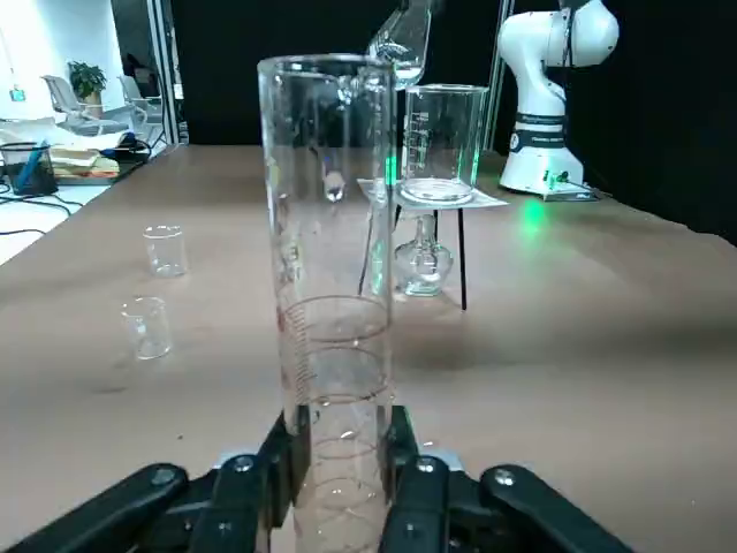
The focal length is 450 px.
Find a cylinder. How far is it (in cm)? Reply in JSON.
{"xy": [326, 104], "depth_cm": 10.0}
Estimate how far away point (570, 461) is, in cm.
33.4
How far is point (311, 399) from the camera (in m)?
0.123
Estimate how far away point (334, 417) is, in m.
0.124
